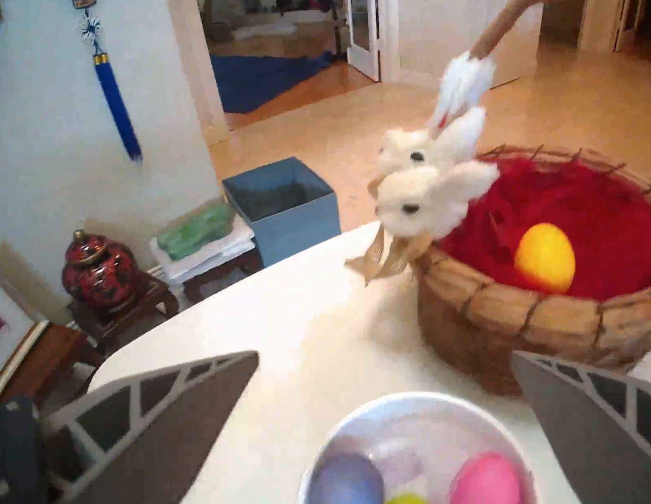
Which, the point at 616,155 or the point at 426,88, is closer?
the point at 616,155

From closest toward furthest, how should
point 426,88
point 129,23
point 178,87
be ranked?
point 129,23, point 178,87, point 426,88

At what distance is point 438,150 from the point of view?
0.810 feet

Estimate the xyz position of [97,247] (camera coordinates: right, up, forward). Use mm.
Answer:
(-632, 12, 1104)

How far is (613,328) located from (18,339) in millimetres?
1310

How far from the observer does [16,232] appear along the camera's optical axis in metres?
1.131

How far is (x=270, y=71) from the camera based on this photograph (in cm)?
392.0

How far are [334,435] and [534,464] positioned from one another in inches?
5.71

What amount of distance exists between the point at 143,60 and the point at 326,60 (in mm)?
3267

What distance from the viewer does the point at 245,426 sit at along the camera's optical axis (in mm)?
309

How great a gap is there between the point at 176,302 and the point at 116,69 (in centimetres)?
73.3

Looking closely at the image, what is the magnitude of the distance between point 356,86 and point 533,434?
3538 mm

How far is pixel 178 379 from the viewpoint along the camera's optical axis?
0.090 metres

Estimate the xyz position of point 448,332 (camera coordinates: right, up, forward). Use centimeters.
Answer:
(8.8, -5.9, 27.7)

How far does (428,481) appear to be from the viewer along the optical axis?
238 millimetres

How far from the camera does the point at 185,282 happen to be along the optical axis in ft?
4.177

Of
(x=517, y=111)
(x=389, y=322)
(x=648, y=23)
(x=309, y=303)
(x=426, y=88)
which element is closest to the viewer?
(x=389, y=322)

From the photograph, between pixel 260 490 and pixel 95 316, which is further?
pixel 95 316

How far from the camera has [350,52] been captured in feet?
12.480

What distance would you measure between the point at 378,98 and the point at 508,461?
10.575 ft

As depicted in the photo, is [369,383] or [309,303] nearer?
[369,383]

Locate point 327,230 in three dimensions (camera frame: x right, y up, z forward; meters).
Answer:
(0.005, 0.081, 1.490)

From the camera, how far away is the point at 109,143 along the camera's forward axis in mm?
1229
